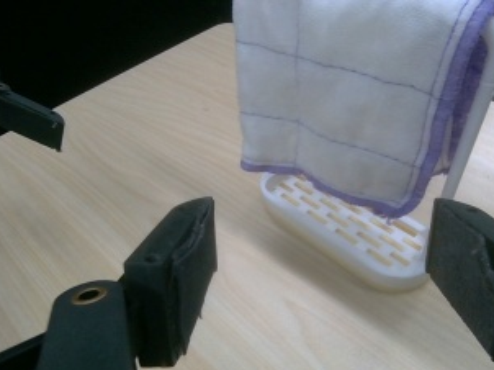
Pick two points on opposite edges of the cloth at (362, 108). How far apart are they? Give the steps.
Real span ≈ 13.8 cm
Edges: (241, 108), (468, 108)
Apparent span = 468 − 241 = 227 px
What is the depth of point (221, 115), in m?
0.442
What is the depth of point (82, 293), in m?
0.065
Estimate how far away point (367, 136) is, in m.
0.200
